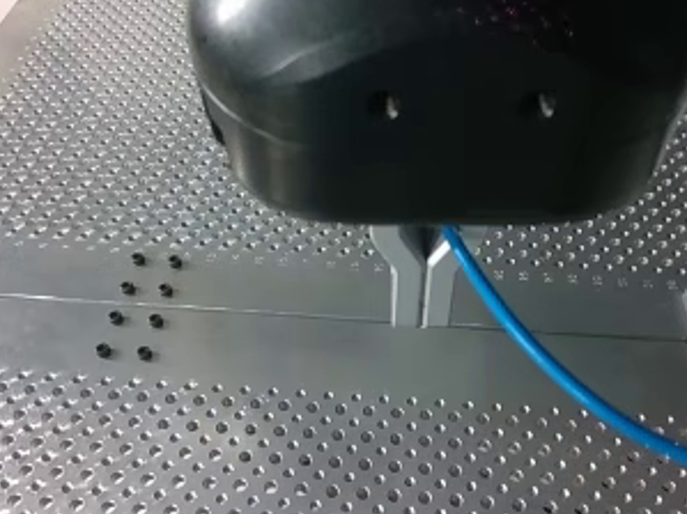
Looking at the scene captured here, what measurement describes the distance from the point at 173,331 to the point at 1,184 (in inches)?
9.50

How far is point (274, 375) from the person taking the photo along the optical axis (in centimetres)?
50.7

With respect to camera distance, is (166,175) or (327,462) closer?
(327,462)

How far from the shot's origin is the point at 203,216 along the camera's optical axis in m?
0.615

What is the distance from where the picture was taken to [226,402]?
496mm

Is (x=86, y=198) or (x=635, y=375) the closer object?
(x=635, y=375)

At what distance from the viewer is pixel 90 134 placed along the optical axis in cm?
69.1

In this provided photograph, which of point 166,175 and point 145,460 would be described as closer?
point 145,460

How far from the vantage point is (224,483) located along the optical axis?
0.453 m

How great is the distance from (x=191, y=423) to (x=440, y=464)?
172mm

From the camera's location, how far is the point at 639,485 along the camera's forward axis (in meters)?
0.448

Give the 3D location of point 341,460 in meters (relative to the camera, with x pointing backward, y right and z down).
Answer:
(-0.463, -0.002, 0.136)

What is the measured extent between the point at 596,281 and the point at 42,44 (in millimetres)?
639

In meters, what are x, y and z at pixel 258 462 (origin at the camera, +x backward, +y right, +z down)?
(-0.463, -0.056, 0.137)

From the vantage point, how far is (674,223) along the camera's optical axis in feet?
1.988

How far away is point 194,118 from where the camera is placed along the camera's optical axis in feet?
2.320

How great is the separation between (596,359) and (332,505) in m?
0.225
